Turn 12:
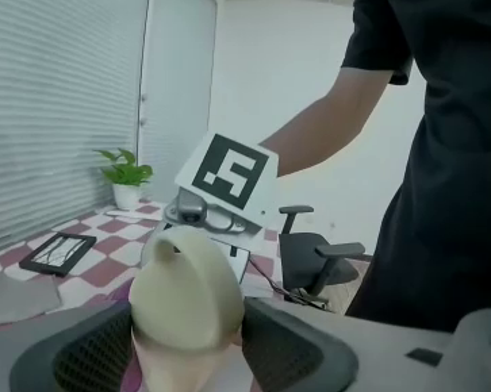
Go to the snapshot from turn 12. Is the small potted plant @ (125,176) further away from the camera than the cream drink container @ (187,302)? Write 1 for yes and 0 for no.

1

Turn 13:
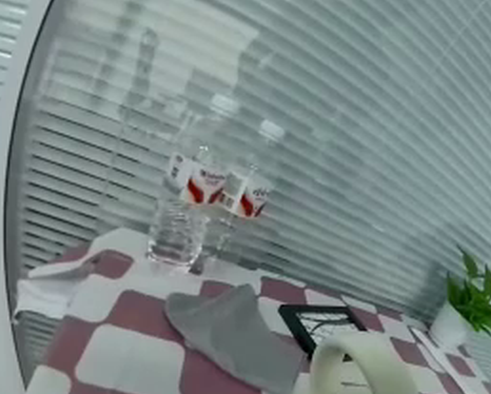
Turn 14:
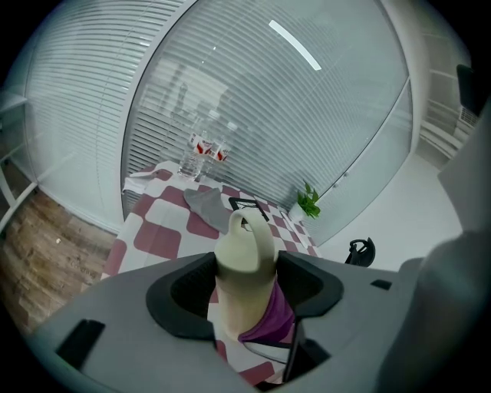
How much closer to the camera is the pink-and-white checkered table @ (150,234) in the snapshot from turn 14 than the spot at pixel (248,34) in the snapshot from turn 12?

149.9 centimetres

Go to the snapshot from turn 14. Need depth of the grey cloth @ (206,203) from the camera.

approximately 31.0 centimetres

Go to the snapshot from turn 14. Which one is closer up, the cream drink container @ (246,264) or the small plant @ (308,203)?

the cream drink container

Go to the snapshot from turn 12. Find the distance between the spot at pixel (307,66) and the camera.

approximately 174.5 centimetres

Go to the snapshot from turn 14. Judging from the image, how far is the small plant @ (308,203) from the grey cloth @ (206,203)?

approximately 53.8 centimetres

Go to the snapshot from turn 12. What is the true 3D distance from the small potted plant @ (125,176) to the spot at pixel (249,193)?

approximately 59.5 centimetres

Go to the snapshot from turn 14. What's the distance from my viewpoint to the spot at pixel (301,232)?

approximately 60.7 centimetres

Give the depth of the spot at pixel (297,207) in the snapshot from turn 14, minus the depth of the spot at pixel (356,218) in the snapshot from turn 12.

-154.7 centimetres

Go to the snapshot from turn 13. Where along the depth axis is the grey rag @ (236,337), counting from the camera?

approximately 30.3 centimetres

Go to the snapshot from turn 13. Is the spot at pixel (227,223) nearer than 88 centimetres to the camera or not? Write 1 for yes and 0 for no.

1

